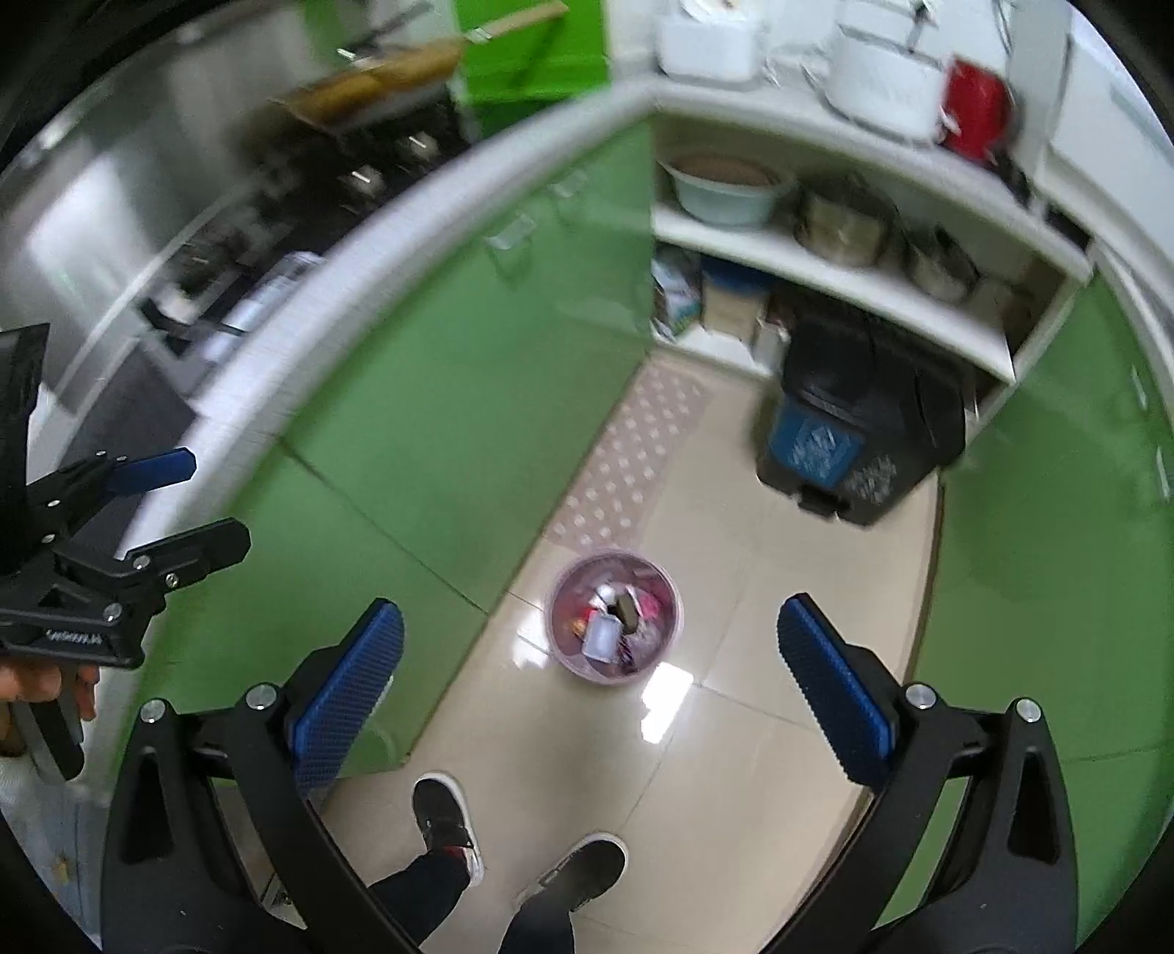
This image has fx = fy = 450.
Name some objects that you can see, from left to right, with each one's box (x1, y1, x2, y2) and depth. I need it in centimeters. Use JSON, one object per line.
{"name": "black gas stove", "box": [139, 84, 470, 396], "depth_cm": 49.2}
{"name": "polka dot floor mat", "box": [544, 361, 710, 555], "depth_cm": 107.7}
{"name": "black trash bin", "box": [757, 316, 965, 525], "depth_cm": 69.9}
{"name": "stainless steel pot", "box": [795, 173, 898, 267], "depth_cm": 73.7}
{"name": "stainless steel pot", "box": [906, 227, 980, 304], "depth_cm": 68.9}

